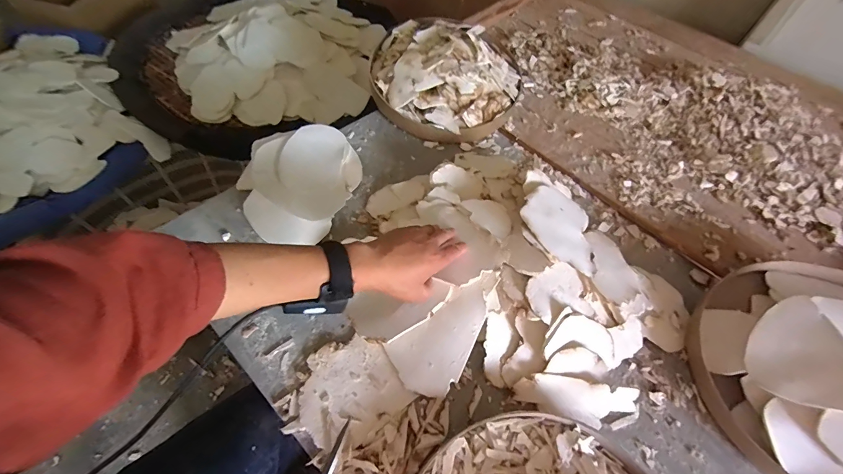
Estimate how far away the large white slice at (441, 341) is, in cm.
46.3
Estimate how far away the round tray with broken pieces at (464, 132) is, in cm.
71.8
